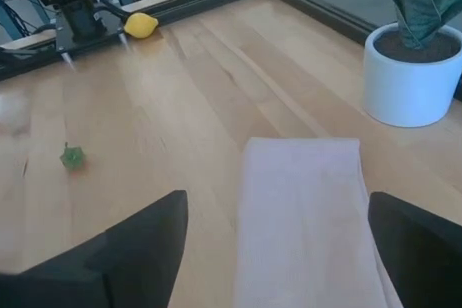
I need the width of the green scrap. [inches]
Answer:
1.1 inches
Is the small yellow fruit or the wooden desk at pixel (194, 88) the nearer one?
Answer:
The wooden desk
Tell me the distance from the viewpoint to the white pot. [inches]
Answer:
11.7 inches
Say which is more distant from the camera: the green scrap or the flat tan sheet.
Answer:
The green scrap
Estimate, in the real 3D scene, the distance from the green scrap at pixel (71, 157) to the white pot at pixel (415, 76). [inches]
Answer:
14.8 inches
